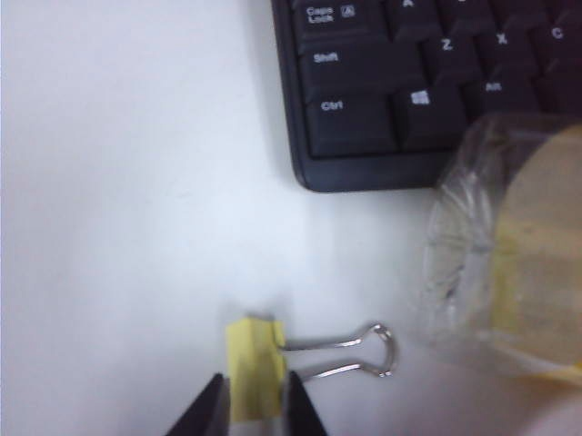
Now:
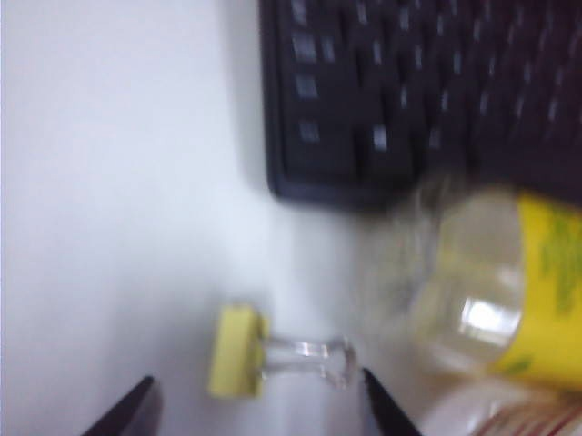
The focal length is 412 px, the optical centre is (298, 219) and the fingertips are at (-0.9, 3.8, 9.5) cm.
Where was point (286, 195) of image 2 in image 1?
[316, 184]
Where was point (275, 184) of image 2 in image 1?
[303, 174]
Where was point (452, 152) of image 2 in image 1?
[518, 91]
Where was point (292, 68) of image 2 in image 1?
[307, 33]
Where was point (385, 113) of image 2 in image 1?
[423, 61]
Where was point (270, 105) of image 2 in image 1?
[288, 81]
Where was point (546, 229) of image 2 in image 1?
out of view
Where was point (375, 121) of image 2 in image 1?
[412, 74]
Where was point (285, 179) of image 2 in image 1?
[312, 165]
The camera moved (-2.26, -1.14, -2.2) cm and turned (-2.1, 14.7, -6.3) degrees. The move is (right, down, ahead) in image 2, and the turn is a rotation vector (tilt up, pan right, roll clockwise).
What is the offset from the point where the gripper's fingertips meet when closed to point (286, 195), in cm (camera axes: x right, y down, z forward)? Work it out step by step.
In image 1: (316, 184)
Lens distortion: small
Without the rotation = (316, 184) rotated by (2.1, -14.7, 6.3) degrees = (214, 164)
Parallax in x = 214 - 286 = -72 px
Pixels from centre = 214 - 298 = -84 px
Depth = (focal length * move right - pixels from centre * move ahead) / parallax = (412 * (-2.26) - (-84) * (-2.2)) / (-72) = (-931.12 - 184.8) / (-72) = -1115.92 / (-72) = 15.5 cm
Right of the camera = (x - centre x) * depth / focal length = (286 - 298) * 15.5 / 412 = -0.5 cm
Down from the camera = (y - centre y) * depth / focal length = (195 - 219) * 15.5 / 412 = -0.9 cm
From the fingertips = (right, down, depth) - fingertips = (-0.5, -0.9, 15.5) - (-0.9, 3.8, 9.5) = (0.4, -4.7, 6.0) cm
If I closed now, would that point be between the fingertips? no
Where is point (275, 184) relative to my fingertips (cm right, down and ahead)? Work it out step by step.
In image 1: (303, 174)
Lens distortion: small
Without the rotation = (303, 174) rotated by (2.1, -14.7, 6.3) degrees = (201, 152)
Parallax in x = 201 - 275 = -74 px
Pixels from centre = 201 - 298 = -97 px
Depth = (focal length * move right - pixels from centre * move ahead) / parallax = (412 * (-2.26) - (-97) * (-2.2)) / (-74) = (-931.12 - 213.4) / (-74) = -1144.52 / (-74) = 15.5 cm
Right of the camera = (x - centre x) * depth / focal length = (275 - 298) * 15.5 / 412 = -0.9 cm
Down from the camera = (y - centre y) * depth / focal length = (184 - 219) * 15.5 / 412 = -1.3 cm
From the fingertips = (right, down, depth) - fingertips = (-0.9, -1.3, 15.5) - (-0.9, 3.8, 9.5) = (0.0, -5.1, 6.0) cm
If I closed now, would that point be between the fingertips? no
